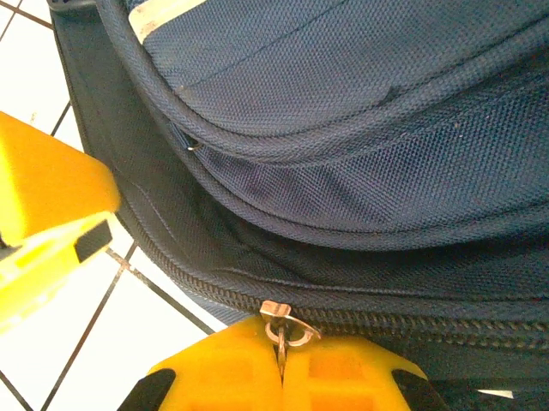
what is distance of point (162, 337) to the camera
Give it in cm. Approximately 17.0 centimetres
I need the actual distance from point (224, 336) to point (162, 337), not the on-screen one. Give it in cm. Approximately 11.0 centimetres
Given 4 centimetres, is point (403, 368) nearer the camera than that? No
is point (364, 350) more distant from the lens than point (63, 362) No
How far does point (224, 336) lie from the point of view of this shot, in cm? Approximately 7.6 centimetres
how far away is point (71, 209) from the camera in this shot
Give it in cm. Approximately 8.3 centimetres
